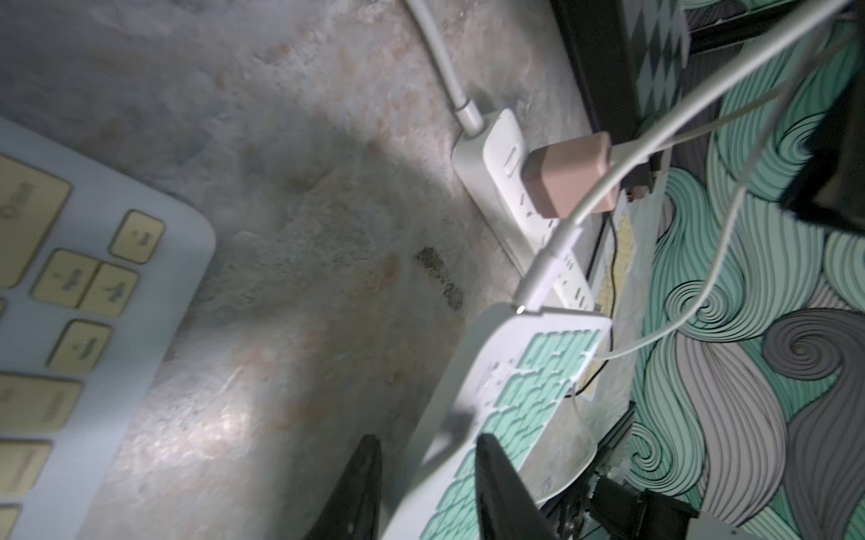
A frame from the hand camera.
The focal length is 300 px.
If we only count the gripper's forward direction, how far is the white power strip seen at <496, 155> from the fingertips?
A) 6.1 cm
B) 12.8 cm
C) 26.7 cm
D) 55.7 cm
B)
Quick sanity check: is the pink adapter seen at <569, 175> closer than 34 cm to the end effector tips?
A) No
B) Yes
B)
So is the white power strip seen at <496, 155> left of the fingers, or right of them?
A) right
B) left
A)
In this wrist-cam shot, should you move up or down to point straight at the white power strip seen at <496, 155>?
A) down
B) up
B)
